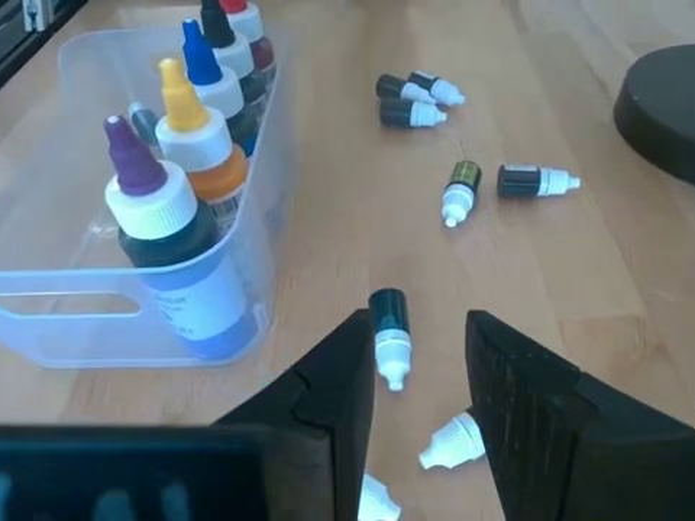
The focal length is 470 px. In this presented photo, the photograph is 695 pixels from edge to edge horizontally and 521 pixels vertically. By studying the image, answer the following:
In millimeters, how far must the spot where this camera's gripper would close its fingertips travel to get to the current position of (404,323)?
112

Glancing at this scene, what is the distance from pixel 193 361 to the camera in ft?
0.757

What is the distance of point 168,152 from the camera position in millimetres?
193

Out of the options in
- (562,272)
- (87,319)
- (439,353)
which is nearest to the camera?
(87,319)

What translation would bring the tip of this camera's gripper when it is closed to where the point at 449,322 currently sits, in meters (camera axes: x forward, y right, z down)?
(0.125, 0.034, 0.012)

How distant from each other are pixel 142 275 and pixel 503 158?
24.2 cm

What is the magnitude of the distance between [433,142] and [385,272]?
4.91 inches

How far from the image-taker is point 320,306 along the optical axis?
0.247 metres

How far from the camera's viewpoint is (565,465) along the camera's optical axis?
2.30 inches

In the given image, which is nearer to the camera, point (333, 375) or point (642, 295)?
point (333, 375)

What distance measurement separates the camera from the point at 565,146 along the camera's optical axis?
31.8cm

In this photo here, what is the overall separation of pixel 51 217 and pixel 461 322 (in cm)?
26.6

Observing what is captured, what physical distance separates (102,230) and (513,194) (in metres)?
0.255

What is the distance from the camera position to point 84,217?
31.0cm

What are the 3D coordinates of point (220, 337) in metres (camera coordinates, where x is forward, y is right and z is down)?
(0.214, -0.056, 0.035)

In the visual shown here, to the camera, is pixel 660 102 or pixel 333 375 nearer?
pixel 333 375

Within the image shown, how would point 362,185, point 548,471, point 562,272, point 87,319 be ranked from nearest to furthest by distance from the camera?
point 548,471, point 87,319, point 562,272, point 362,185

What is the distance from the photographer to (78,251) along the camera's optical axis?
0.952ft

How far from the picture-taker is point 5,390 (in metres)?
0.232

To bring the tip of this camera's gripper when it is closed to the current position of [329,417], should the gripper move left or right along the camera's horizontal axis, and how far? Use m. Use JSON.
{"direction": "left", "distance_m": 0.020}

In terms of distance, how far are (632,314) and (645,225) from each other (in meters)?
0.070

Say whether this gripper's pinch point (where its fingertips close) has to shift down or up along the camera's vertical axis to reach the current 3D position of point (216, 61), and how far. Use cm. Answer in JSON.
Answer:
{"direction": "up", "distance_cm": 10.9}

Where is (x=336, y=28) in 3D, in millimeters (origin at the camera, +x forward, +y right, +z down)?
(470, -10, -233)

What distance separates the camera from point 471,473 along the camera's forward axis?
185 millimetres

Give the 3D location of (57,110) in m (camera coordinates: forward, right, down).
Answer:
(0.404, -0.240, -0.124)

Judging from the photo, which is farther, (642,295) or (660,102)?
(660,102)

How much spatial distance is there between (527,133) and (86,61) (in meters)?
0.297
